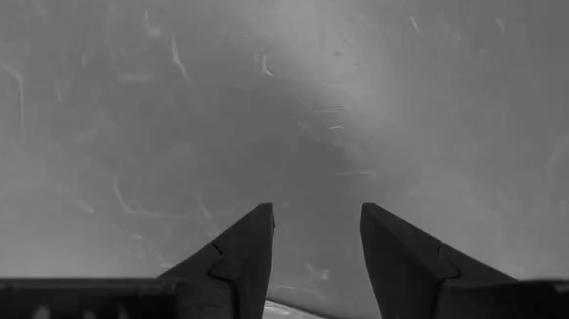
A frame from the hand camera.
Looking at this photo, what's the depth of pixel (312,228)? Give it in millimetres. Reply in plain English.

Somewhere near 160 mm.

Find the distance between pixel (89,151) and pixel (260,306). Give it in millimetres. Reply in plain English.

About 128 mm apart.

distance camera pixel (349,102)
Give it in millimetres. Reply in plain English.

Its depth is about 151 mm.

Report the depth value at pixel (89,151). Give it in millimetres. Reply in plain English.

Around 161 mm.

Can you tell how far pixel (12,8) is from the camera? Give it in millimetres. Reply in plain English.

153 mm or so.

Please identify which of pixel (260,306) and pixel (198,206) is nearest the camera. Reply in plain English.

Pixel (260,306) is closest.

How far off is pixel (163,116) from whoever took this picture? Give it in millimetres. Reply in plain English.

It's about 157 mm away.

